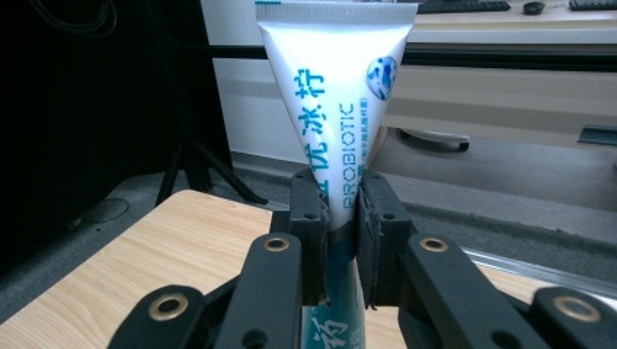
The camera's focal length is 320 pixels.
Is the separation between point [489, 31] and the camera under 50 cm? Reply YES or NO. NO
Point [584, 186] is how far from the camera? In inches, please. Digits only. 56.6
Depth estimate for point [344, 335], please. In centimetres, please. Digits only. 10.1
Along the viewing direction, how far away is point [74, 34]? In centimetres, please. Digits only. 109.4
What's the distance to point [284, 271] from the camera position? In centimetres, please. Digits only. 6.3
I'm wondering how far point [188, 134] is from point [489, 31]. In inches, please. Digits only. 48.7
